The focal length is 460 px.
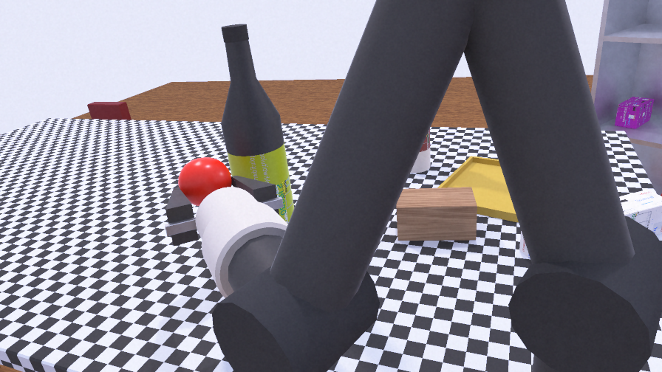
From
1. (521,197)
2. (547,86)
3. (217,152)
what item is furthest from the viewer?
(217,152)

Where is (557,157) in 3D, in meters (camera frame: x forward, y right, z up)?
(0.242, 0.120, 0.015)

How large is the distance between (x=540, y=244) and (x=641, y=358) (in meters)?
0.075

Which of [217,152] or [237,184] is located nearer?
[237,184]

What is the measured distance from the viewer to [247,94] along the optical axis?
55.5 cm

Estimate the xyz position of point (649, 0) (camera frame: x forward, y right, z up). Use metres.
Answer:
(1.486, 1.032, 0.603)

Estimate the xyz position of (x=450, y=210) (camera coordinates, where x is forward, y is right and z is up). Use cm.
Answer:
(60.5, 15.8, -3.3)

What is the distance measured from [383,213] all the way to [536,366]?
0.539ft

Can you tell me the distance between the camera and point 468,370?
1.397 feet

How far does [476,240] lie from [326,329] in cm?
40.7

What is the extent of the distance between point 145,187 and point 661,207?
33.34 inches

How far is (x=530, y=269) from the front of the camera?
27.9 centimetres

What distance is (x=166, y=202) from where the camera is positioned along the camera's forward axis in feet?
2.721

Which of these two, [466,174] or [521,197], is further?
[466,174]

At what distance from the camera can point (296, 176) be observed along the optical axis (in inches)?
34.52

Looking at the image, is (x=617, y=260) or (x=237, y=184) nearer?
(x=617, y=260)

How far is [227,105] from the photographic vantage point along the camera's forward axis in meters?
0.567

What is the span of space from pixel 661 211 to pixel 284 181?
18.84 inches

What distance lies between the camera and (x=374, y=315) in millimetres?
300

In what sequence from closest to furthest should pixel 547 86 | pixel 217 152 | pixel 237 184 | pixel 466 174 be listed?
pixel 547 86 < pixel 237 184 < pixel 466 174 < pixel 217 152

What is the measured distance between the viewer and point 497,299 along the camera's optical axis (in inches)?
20.04

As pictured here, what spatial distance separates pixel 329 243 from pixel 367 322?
7.4 centimetres

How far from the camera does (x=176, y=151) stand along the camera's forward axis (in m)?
1.085
